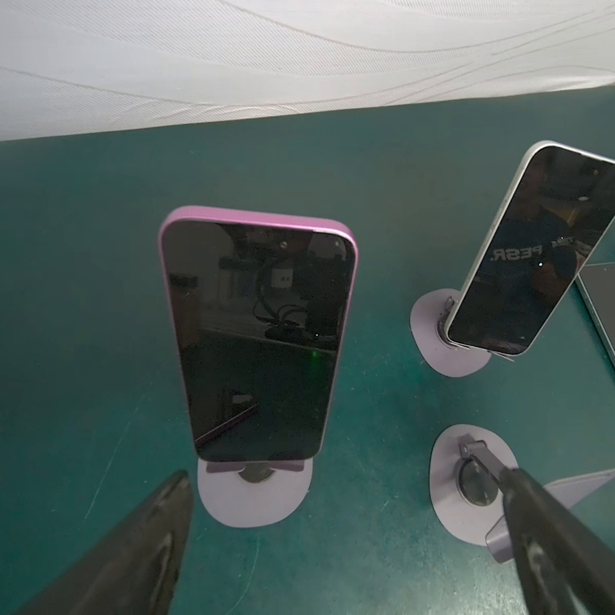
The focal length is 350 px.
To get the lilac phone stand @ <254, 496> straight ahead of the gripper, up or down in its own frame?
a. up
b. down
b
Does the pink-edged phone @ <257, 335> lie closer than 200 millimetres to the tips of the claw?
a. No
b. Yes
b
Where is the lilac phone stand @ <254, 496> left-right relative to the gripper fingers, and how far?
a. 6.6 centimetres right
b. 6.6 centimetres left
b
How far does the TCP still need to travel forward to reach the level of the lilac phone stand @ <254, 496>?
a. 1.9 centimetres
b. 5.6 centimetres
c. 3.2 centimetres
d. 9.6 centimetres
d
